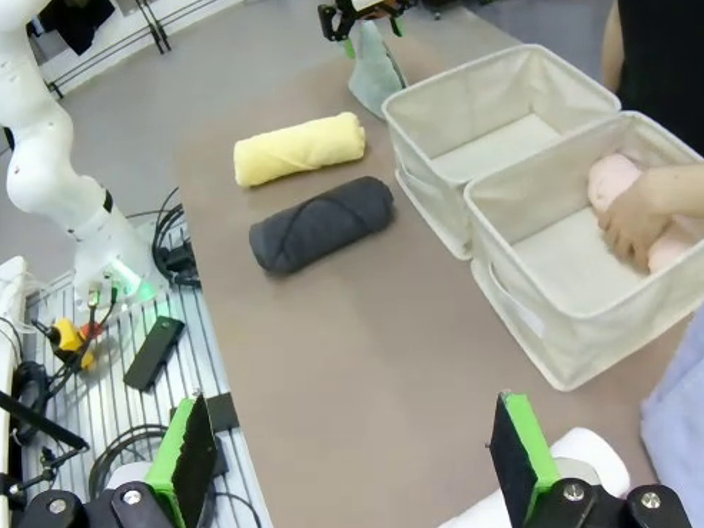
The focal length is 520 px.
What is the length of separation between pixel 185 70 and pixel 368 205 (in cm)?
314.8

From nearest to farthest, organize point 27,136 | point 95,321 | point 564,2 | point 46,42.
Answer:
point 27,136
point 95,321
point 564,2
point 46,42

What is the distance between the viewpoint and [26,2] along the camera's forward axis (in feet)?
1.868

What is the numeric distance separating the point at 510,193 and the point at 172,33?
4.126 m

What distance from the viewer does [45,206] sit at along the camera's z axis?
2.587ft

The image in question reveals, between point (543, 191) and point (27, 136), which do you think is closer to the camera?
point (543, 191)

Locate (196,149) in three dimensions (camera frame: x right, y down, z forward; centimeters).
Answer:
(-32.1, -23.7, 102.9)

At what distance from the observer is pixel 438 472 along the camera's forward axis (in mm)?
523

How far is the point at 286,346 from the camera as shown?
2.213 ft

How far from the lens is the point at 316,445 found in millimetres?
580

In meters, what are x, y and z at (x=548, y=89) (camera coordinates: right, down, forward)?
(0.308, -0.273, 0.746)

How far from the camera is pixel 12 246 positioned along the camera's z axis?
265.7cm

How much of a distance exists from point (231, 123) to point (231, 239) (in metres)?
0.347

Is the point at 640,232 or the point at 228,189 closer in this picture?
the point at 640,232

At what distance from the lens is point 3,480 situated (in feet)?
2.388

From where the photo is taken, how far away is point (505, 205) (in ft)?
2.022

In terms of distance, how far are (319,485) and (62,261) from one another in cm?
234.0

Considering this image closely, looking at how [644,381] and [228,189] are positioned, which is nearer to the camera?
[644,381]

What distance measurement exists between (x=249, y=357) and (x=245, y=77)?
268.1 centimetres

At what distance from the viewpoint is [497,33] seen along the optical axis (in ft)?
8.691

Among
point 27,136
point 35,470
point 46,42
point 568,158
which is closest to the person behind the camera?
point 568,158

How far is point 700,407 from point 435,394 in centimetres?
29.5

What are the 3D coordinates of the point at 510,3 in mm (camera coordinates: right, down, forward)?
(994, -1628, 2881)
